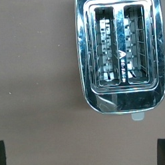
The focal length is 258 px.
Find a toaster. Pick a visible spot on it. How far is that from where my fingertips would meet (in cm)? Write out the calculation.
Where the fingertips would meet: at (81, 143), depth ~ 16.4 cm
Toaster: at (118, 49), depth ~ 45.8 cm
Ahead = object depth - fingertip depth = 45.8 - 16.4 = 29.4 cm
Right of the fingertips ~ 4.6 cm
Down from the fingertips ~ -6.1 cm
Total distance = sqrt(ahead**2 + right**2 + down**2) = sqrt(29.4**2 + 4.6**2 + (-6.1)**2) = 30.4 cm
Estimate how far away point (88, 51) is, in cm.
45.8
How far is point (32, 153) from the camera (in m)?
0.654
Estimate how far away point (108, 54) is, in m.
0.463
